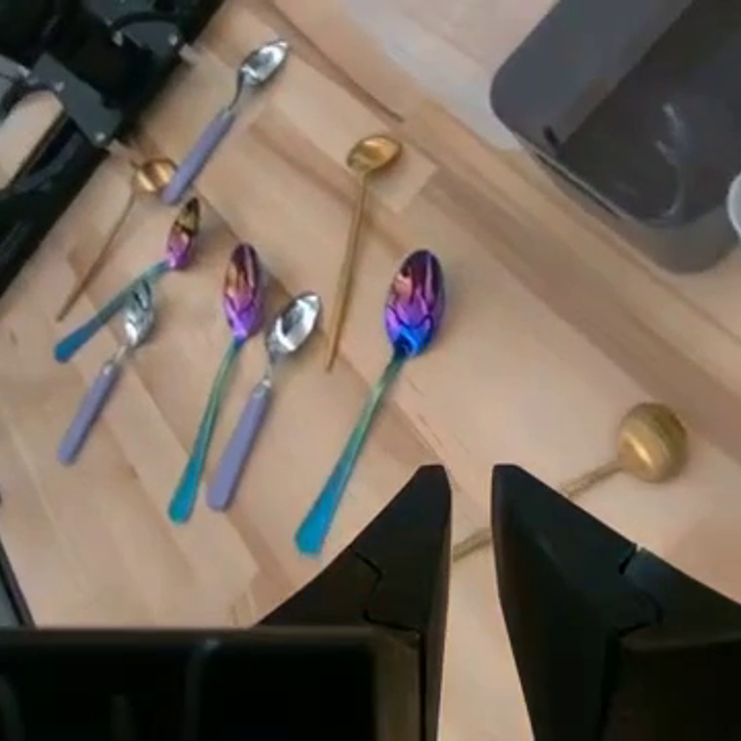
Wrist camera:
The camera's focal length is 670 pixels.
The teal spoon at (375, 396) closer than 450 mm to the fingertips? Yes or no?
Yes
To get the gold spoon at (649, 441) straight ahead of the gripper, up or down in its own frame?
Down
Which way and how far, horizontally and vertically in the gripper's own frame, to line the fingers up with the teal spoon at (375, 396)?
Left: 36 mm, down: 109 mm
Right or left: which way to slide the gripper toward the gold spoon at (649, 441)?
Right
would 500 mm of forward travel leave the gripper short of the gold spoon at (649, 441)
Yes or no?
No
